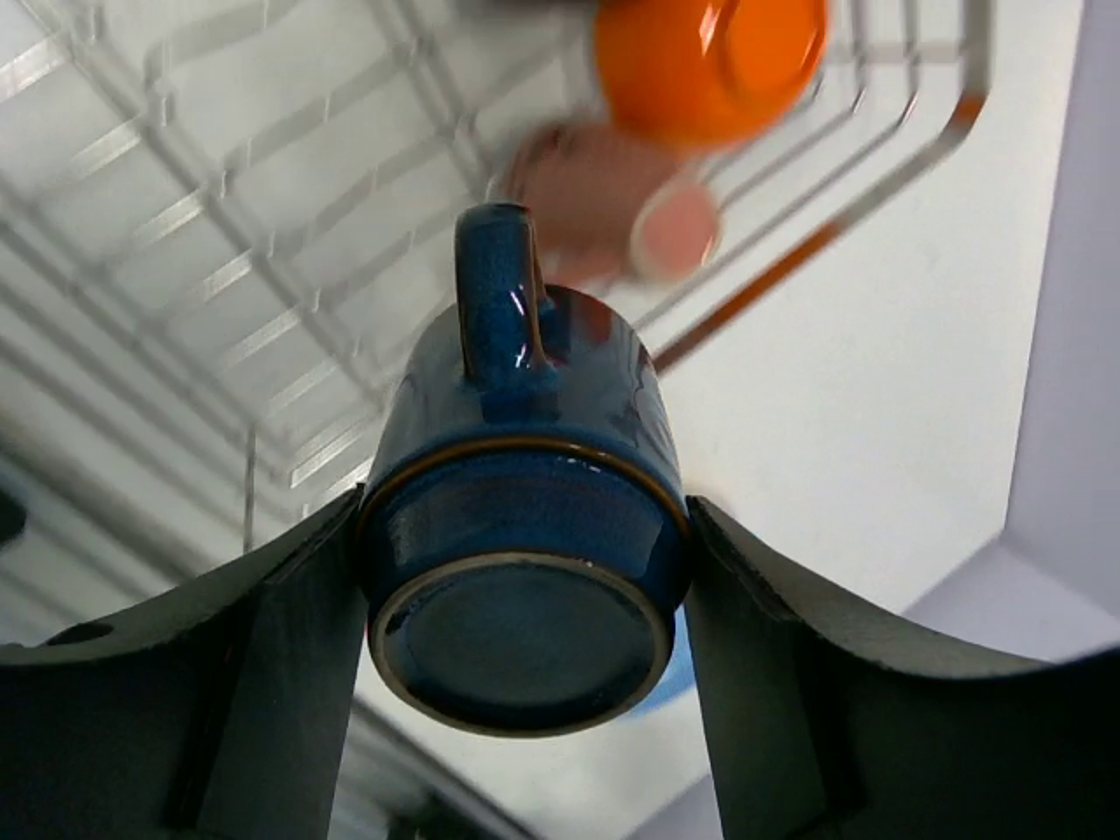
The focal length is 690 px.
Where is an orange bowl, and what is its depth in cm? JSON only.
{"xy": [697, 74], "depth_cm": 29.2}
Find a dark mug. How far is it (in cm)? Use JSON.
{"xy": [522, 525], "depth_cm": 10.4}
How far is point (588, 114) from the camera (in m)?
0.352
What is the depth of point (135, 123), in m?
0.265
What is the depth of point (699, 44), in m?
0.284
